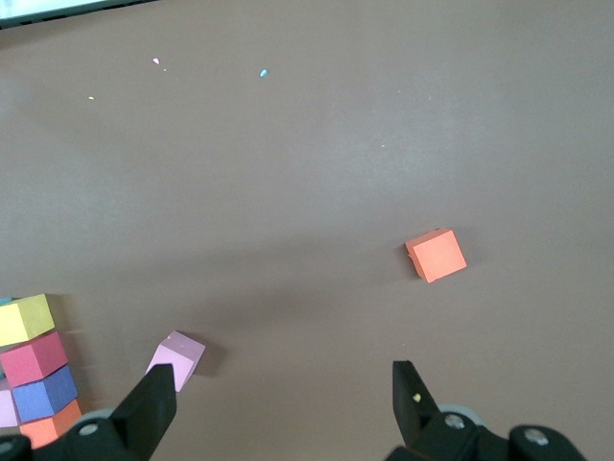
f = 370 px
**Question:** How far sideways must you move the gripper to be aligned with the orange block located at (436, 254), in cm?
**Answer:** About 19.9 centimetres to the right.

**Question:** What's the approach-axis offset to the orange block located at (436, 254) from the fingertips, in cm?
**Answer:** 37.6 centimetres forward.

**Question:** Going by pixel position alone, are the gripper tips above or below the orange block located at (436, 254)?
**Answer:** In the image, the gripper tips are below the orange block located at (436, 254).

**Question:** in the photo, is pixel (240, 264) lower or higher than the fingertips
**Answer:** In the photo, pixel (240, 264) appears higher than the fingertips.

